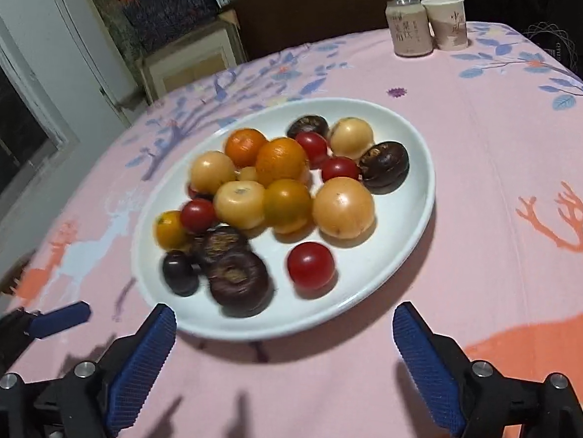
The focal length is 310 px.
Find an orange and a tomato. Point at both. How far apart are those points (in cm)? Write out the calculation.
Orange: at (282, 158), depth ≈ 23.2 cm
Tomato: at (309, 263), depth ≈ 17.6 cm
Offset in the image plane ≈ 7.6 cm
Depth offset = 23.2 - 17.6 = 5.6 cm
Total distance = √(offset in the image plane² + depth offset²) = √(7.6² + 5.6²) = 9.4 cm
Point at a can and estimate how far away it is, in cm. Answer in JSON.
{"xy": [406, 15], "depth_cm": 34.3}
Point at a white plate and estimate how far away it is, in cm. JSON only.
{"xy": [364, 265], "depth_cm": 18.7}
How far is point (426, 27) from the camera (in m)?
0.36
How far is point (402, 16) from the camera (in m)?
0.35
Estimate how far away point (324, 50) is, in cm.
51.5
